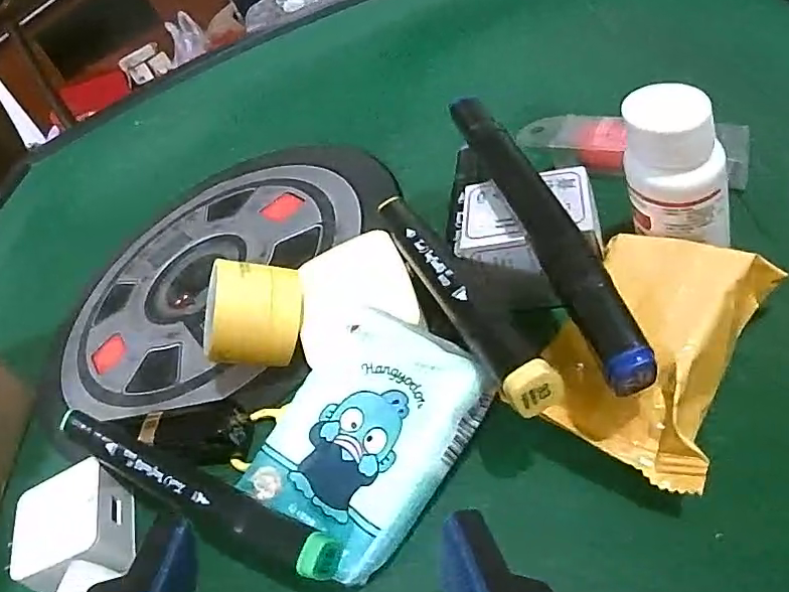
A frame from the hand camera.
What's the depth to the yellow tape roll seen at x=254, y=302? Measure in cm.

around 22.2 centimetres

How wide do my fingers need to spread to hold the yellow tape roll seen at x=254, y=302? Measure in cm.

around 3.4 centimetres

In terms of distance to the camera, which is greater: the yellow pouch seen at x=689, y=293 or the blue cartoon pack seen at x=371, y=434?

the blue cartoon pack

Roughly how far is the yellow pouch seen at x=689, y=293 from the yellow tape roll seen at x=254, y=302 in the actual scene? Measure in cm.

around 14.4 centimetres

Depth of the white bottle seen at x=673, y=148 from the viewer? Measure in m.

around 0.136 metres

